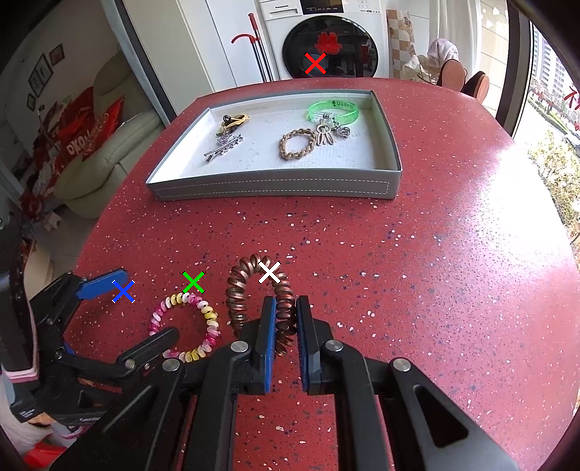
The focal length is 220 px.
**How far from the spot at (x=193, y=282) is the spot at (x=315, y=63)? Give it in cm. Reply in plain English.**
Looks like 122.5 centimetres.

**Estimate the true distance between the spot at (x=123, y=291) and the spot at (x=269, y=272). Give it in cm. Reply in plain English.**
Close to 19.6 centimetres.

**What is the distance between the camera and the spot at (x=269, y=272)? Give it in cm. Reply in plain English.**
Looks like 12.8 centimetres.

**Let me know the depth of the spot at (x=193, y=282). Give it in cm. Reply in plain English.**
Roughly 19.2 centimetres.

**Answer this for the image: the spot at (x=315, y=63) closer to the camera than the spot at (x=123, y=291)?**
nope

